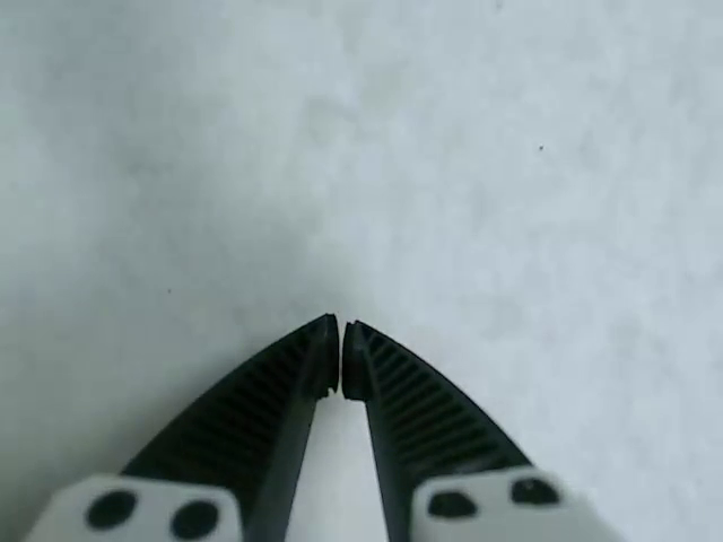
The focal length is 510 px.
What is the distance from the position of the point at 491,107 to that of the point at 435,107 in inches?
0.78

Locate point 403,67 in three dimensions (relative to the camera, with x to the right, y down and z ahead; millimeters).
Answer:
(11, -68, 171)

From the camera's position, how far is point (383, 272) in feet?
0.541

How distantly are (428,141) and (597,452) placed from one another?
4.69 inches

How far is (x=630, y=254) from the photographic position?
0.572 feet

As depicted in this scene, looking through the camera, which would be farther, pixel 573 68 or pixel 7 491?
pixel 573 68

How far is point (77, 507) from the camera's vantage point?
73 millimetres

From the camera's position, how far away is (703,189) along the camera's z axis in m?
0.184

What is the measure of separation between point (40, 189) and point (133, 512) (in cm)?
11.9

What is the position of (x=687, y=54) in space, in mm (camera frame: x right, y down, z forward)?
(114, -78, 184)

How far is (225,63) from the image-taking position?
0.162 metres

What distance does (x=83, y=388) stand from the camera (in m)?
0.150

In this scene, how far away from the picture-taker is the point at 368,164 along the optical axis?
0.167 m

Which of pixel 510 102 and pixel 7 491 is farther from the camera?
pixel 510 102

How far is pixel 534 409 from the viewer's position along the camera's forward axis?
0.559 feet

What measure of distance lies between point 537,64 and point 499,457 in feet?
0.461

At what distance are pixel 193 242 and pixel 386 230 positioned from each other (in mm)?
60

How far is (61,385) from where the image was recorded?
149mm

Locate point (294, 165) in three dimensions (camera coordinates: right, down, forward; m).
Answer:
(-0.025, -0.034, 0.163)

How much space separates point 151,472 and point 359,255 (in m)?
0.093

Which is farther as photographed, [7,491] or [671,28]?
[671,28]
